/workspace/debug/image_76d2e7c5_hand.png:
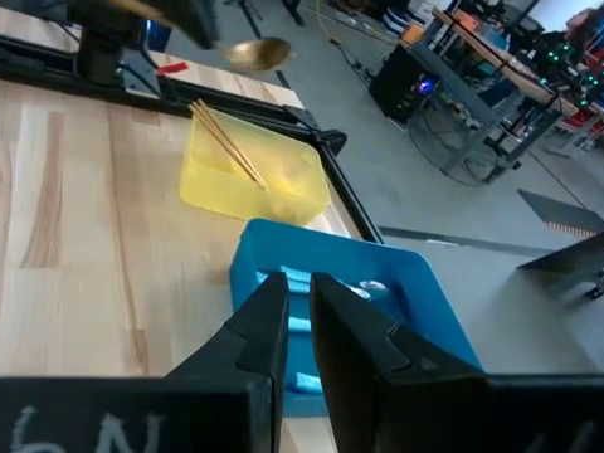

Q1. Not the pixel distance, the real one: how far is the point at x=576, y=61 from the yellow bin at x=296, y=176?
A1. They're about 3.48 metres apart.

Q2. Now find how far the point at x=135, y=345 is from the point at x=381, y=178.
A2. Around 2.51 metres, point to point.

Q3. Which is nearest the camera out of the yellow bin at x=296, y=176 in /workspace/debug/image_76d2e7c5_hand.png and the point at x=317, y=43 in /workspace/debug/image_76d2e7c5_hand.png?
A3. Looks like the yellow bin at x=296, y=176 in /workspace/debug/image_76d2e7c5_hand.png.

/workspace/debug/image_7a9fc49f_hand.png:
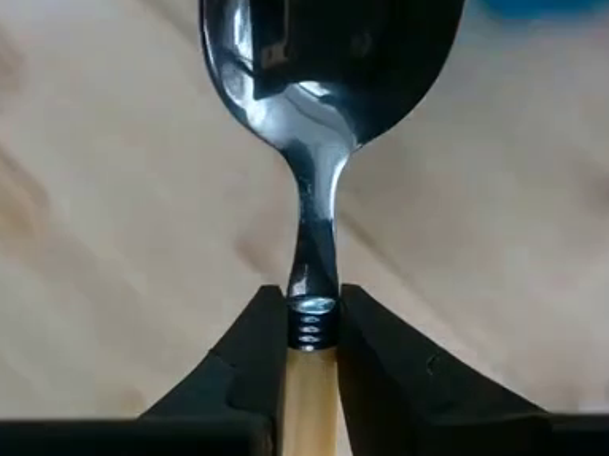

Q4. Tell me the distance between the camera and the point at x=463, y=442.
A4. Close to 0.06 metres.

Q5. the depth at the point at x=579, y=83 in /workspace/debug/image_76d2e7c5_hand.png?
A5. Its depth is about 3.07 metres.

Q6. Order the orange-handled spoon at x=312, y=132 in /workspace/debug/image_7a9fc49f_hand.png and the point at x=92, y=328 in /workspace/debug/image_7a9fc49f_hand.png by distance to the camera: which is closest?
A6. I'd say the orange-handled spoon at x=312, y=132 in /workspace/debug/image_7a9fc49f_hand.png.

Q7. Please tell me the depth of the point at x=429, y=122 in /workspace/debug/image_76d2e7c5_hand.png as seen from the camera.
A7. Roughly 3.85 metres from the viewpoint.

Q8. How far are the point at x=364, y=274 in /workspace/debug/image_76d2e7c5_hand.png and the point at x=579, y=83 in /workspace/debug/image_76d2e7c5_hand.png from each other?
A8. The distance is about 3.35 metres.

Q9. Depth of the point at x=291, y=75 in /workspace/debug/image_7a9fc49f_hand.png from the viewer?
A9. About 0.09 metres from the camera.

